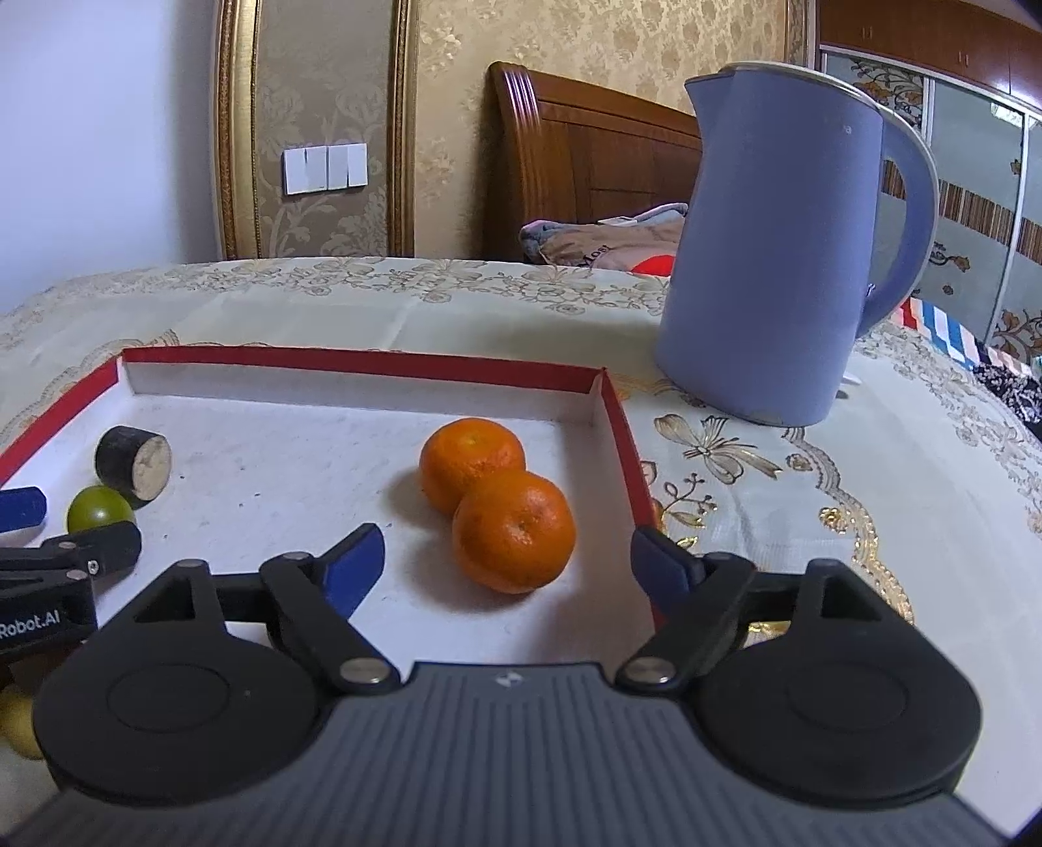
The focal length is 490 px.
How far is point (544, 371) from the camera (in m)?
0.26
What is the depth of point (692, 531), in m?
0.20
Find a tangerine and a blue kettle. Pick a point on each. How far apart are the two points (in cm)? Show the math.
Tangerine: pixel (512, 524), depth ≈ 15.5 cm
Blue kettle: pixel (772, 298), depth ≈ 25.8 cm
Offset across the image ≈ 19.1 cm
Depth offset = 25.8 − 15.5 = 10.3 cm
Total distance = √(offset across the image² + depth offset²) = √(19.1² + 10.3²) = 21.7 cm
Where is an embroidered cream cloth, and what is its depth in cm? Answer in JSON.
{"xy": [917, 483], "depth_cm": 23.1}
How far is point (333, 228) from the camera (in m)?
0.88
